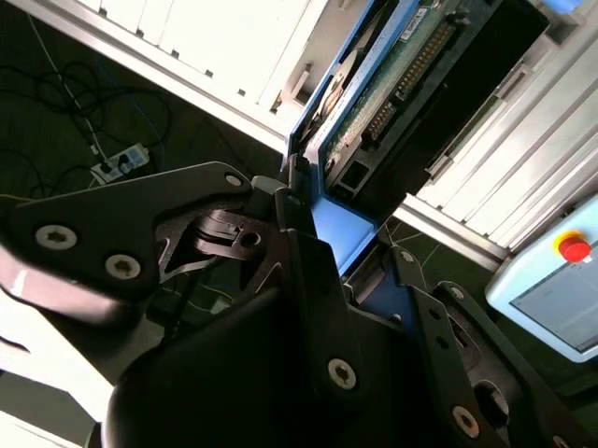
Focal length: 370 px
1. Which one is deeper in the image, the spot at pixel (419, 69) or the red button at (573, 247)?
The red button at (573, 247) is further away.
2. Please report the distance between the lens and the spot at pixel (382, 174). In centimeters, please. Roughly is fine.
About 12 cm.
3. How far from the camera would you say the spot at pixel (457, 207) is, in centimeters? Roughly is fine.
46 cm or so.
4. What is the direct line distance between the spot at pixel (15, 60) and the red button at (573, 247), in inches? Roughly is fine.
About 61 in.
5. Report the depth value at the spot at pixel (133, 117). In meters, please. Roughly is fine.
That's 1.27 m.
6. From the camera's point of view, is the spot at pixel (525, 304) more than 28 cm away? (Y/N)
Y
